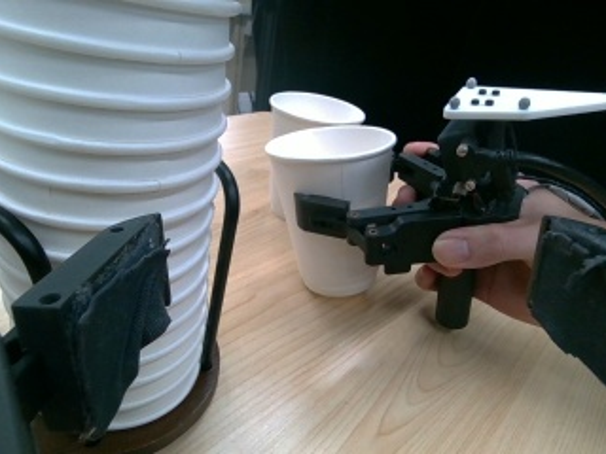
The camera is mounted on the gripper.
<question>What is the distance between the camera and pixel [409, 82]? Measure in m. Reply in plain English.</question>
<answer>Along the camera's viewing axis, pixel [409, 82] is 1.121 m out.</answer>
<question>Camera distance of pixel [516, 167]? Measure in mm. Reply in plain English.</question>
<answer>Seen from the camera, pixel [516, 167] lies at a depth of 212 mm.</answer>
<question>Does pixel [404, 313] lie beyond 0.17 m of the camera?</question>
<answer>yes</answer>
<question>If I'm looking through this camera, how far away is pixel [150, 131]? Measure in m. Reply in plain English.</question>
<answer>The distance from the camera to pixel [150, 131] is 0.128 m.</answer>
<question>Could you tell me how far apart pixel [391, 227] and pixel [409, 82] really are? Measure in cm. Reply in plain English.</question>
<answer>distance from pixel [391, 227] to pixel [409, 82] is roughly 100.9 cm</answer>
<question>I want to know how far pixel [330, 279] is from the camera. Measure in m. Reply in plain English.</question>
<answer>Relative to the camera, pixel [330, 279] sits at a depth of 0.303 m.</answer>
